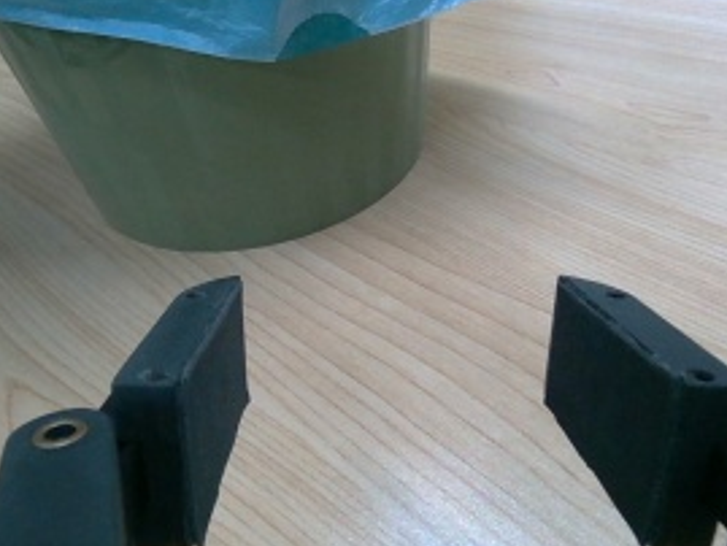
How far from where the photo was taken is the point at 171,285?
0.729 ft

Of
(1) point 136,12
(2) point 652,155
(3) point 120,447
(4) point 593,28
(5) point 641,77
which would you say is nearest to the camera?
(3) point 120,447

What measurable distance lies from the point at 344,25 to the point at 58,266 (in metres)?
0.151

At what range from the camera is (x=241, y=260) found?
229 millimetres

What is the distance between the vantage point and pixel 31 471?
5.7cm

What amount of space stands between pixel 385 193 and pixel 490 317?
8.2 centimetres

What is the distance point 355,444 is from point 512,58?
0.263m

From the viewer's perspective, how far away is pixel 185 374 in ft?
0.227

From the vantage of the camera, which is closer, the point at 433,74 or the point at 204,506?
the point at 204,506

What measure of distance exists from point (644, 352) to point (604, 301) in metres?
0.016

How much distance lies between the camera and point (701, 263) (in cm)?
20.1

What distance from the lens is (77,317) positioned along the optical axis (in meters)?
0.214

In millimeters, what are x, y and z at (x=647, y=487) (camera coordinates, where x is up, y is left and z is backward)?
(-27, -36, -75)

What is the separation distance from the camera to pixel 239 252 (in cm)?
23.3

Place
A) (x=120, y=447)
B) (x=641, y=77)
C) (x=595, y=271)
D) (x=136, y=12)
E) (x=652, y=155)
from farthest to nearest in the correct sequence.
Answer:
(x=641, y=77), (x=652, y=155), (x=595, y=271), (x=136, y=12), (x=120, y=447)

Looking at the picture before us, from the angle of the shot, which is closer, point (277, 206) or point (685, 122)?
point (277, 206)

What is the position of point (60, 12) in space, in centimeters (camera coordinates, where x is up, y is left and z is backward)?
(7.5, 8.7, -16.7)

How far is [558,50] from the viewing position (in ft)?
1.125

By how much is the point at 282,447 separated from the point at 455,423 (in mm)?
49

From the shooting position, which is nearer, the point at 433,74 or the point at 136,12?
the point at 136,12

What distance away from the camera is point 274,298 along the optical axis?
21.0cm

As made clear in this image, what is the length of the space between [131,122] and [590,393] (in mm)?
171

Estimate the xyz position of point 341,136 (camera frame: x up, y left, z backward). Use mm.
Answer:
(50, 8, -219)
